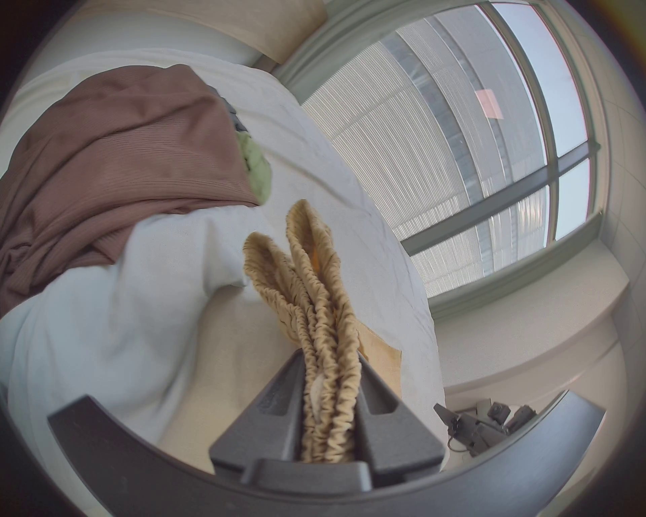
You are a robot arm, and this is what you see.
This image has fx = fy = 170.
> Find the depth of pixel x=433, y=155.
964 mm
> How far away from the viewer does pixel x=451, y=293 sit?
1503 mm
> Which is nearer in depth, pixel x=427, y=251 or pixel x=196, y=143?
pixel x=196, y=143
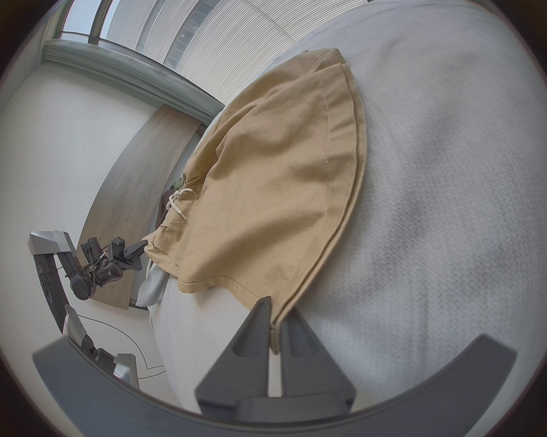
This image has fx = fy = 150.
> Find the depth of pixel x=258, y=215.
111 mm
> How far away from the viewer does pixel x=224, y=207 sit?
160 mm
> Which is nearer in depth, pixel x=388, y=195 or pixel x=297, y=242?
pixel x=388, y=195
